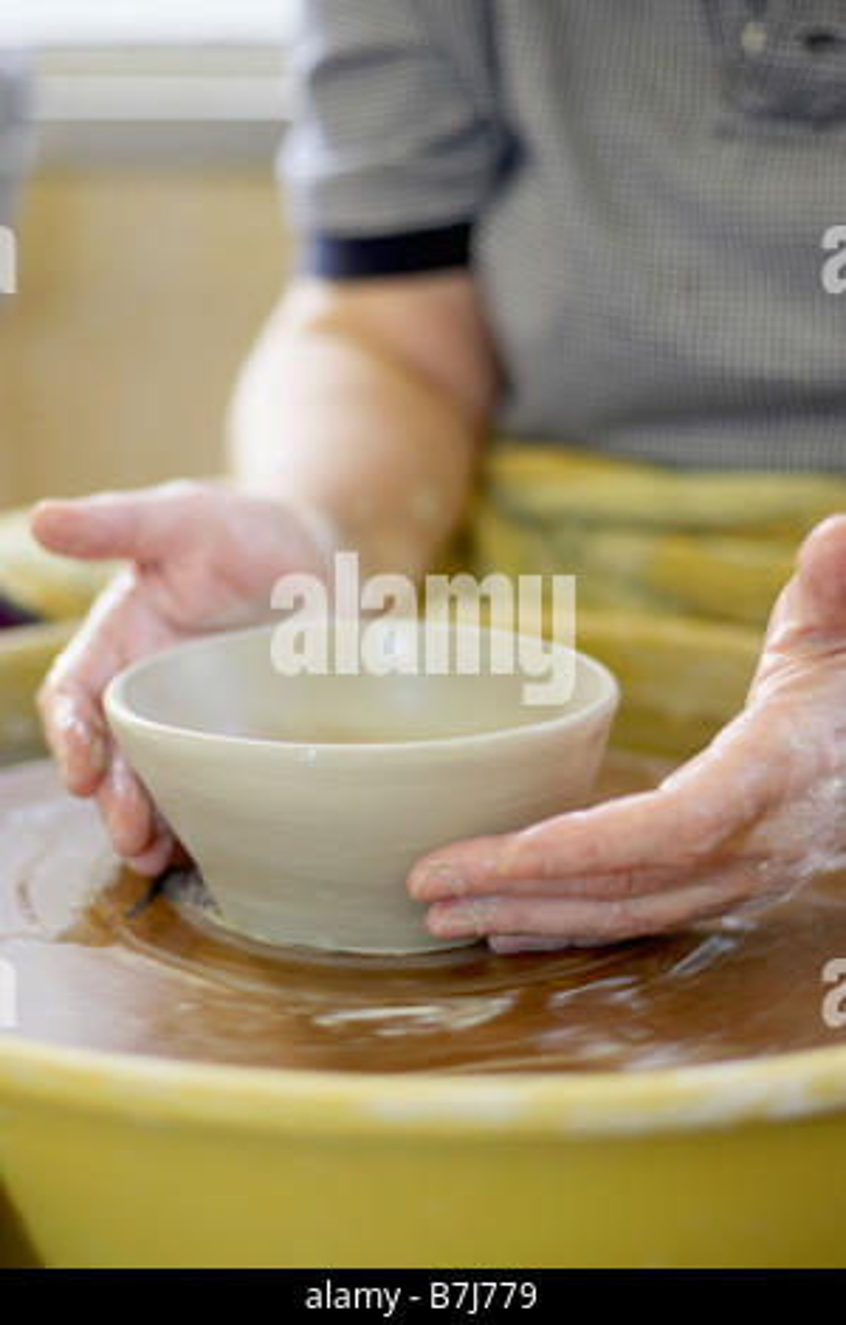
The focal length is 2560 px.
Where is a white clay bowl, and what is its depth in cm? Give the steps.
Pixel: (345, 773)
Edge pixels: (148, 785), (604, 751)
Apparent span = sqrt((604 - 148)^2 + (785 - 751)^2) = 457 px
Actual span: about 13.9 cm
Depth = focal length * actual span / apparent span = 2560 * 13.9 / 457 = 77.9 cm
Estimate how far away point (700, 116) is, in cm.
108.3
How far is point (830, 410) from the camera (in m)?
1.089
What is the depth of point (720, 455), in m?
1.125
